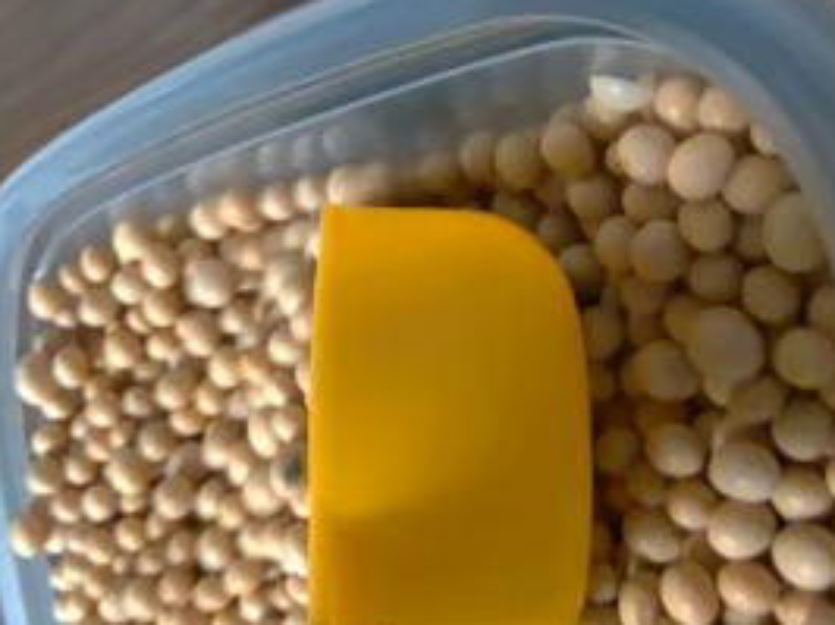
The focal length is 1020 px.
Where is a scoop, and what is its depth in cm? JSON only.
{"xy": [447, 460], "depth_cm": 10.9}
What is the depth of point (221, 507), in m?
0.159
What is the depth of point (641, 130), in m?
0.113
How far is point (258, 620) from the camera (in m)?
0.157
